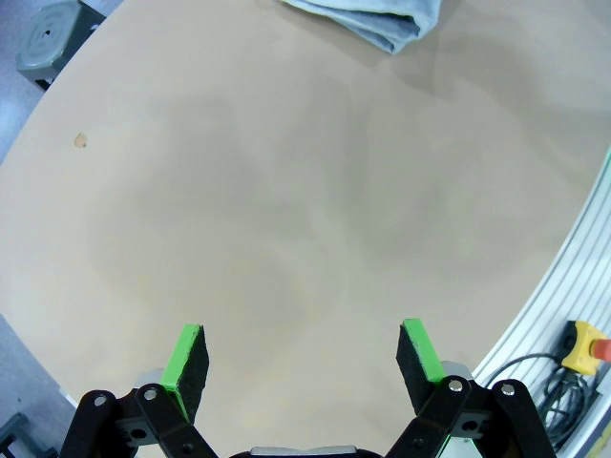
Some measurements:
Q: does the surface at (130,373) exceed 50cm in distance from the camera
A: no
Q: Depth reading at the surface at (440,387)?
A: Estimated at 9.2cm.
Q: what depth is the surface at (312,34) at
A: Somewhere near 31.9cm.
